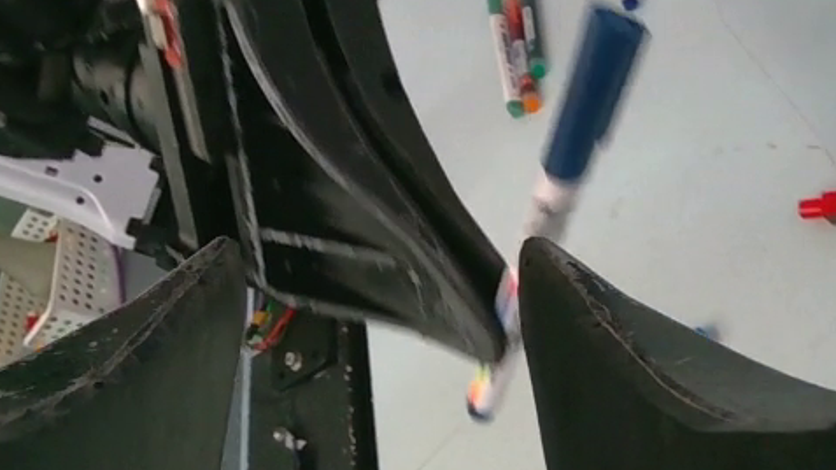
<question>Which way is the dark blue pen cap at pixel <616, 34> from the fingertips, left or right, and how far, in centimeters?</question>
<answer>The left/right displacement of the dark blue pen cap at pixel <616, 34> relative to the tool tip is 5 cm to the right.</answer>
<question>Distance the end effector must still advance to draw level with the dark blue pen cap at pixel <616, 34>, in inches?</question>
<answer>Moving straight along its axis, the tool tip reaches the level of the dark blue pen cap at pixel <616, 34> after 1 in.</answer>
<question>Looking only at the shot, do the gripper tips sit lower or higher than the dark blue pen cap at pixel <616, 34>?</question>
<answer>The gripper tips are lower in the shot.</answer>
